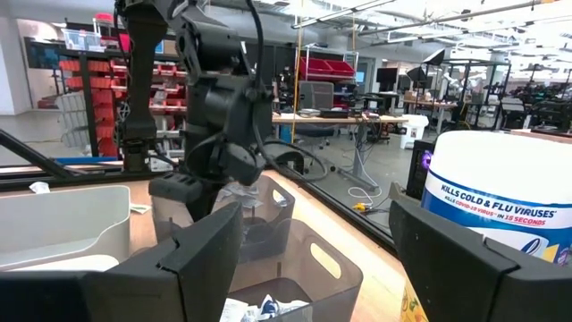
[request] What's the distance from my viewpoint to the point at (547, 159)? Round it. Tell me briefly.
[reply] The estimated depth of the point at (547, 159) from the camera is 20 centimetres.
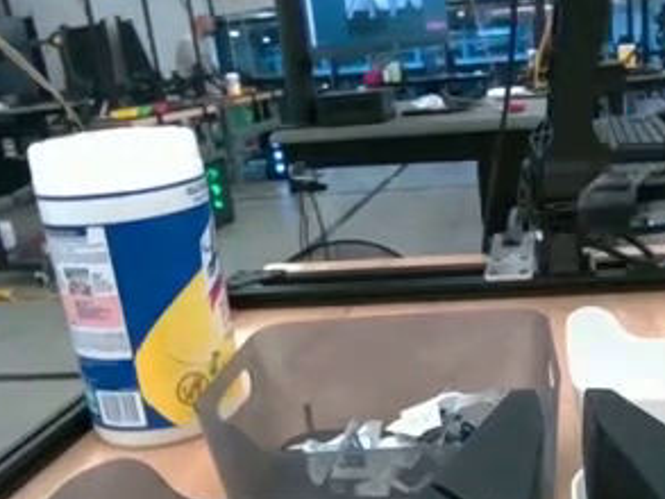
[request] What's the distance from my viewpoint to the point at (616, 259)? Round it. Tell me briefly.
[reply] The estimated depth of the point at (616, 259) from the camera is 76 centimetres.
